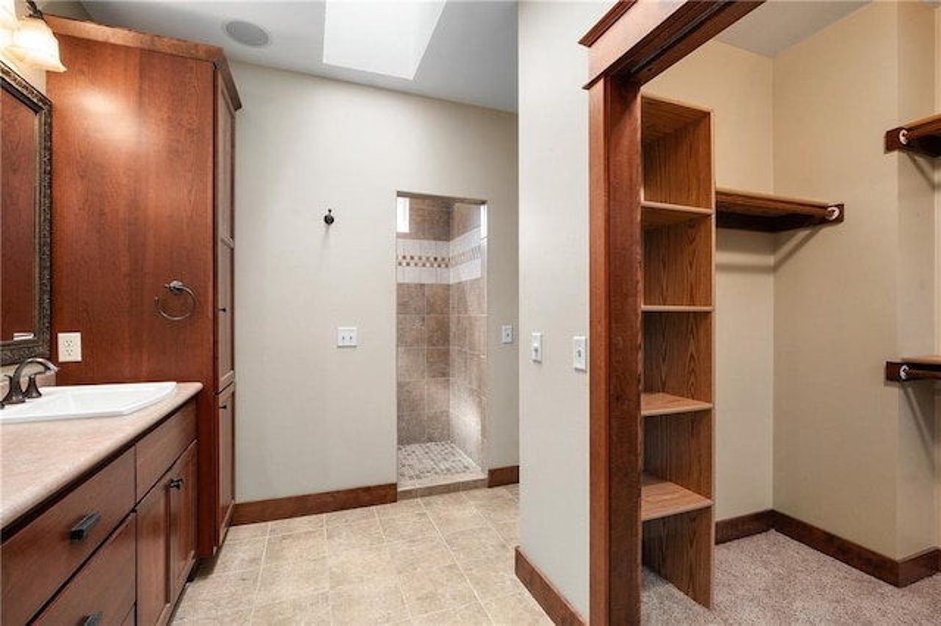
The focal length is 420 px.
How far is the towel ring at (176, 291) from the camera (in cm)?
192.1
